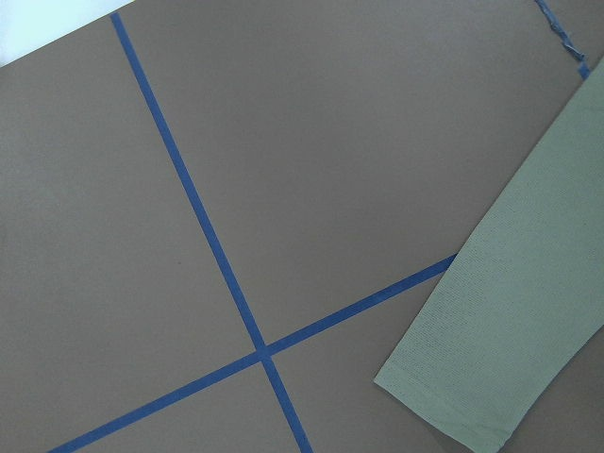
Question: So how far away from us is the spot at (315, 149) in this picture?
Answer: Approximately 43.8 centimetres

Question: What distance is the spot at (416, 404) from the camera at?
Answer: Approximately 39.4 centimetres

Question: Report the depth value at the spot at (111, 178).
Answer: Approximately 44.9 centimetres

Question: Check: the spot at (551, 45) nearer than 100 centimetres to camera?
Answer: Yes

